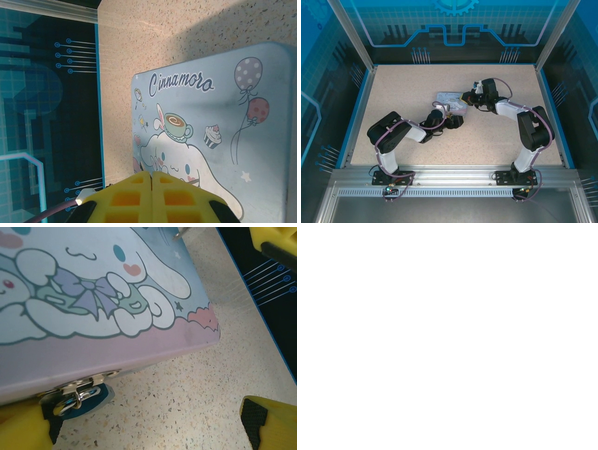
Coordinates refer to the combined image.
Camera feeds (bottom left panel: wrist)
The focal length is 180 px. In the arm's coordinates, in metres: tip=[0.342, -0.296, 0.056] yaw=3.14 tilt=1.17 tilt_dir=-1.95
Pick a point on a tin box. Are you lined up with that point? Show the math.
Tin box: at (97, 297)
Spot straight below the gripper: (107, 414)
Error right in the picture ≈ -0.049 m
Error up in the picture ≈ 0.023 m
Picture right, in the arm's axes = (cos(yaw), sin(yaw)) = (cos(3.14), sin(3.14)) = (-1.000, 0.002)
Picture up, in the arm's axes = (-sin(yaw), cos(yaw)) = (-0.002, -1.000)
Move = error right × picture right + error up × picture up = -0.049 × (-1.000, 0.002) + 0.023 × (-0.002, -1.000) = (0.049, -0.023) m
Goal = tip + move = (0.342, -0.296) + (0.049, -0.023) = (0.391, -0.319) m
Length of the move = √(0.049² + (-0.023)²) = 0.054 m
Lined up (within 0.02 m)? 0.054 ≥ 0.02, so no
